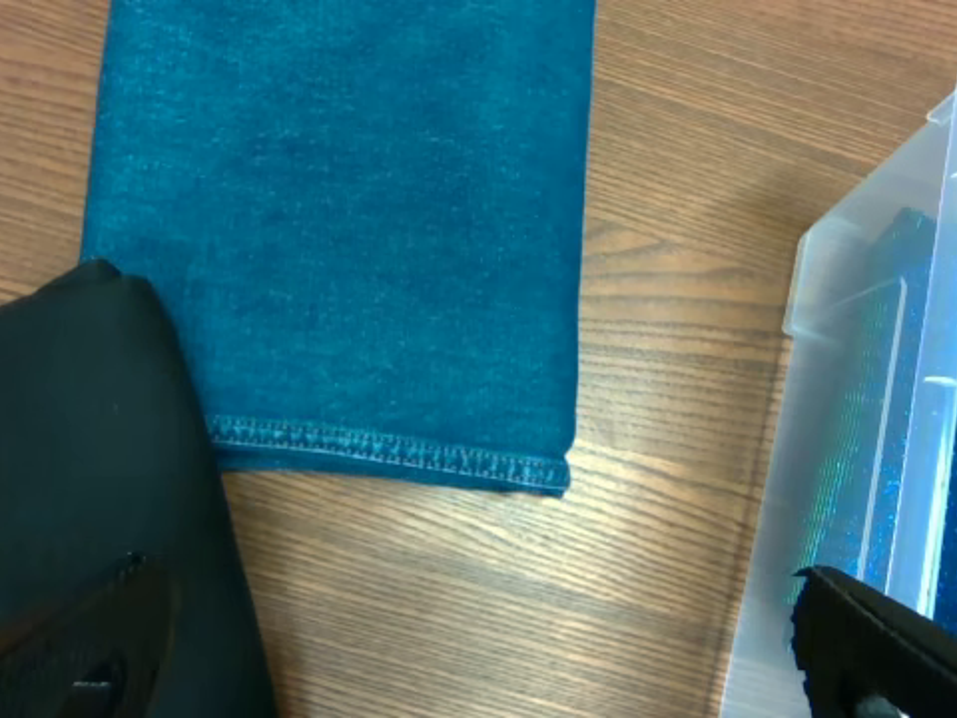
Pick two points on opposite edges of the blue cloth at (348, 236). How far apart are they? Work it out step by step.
Physical span ≈ 21.8 cm
Endpoints: (86, 225), (580, 247)
Apparent span = √((580 - 86)² + (247 - 225)²) = 494 px
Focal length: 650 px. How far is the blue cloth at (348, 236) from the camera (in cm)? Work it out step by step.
Distance from the camera = focal length × physical span / apparent span = 650 × 21.8 / 494 = 28.7 cm
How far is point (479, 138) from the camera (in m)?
0.292
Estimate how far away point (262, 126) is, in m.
0.290
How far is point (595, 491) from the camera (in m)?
0.322
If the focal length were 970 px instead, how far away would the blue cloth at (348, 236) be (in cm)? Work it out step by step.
Distance from the camera = focal length × physical span / apparent span = 970 × 21.8 / 494 = 42.8 cm
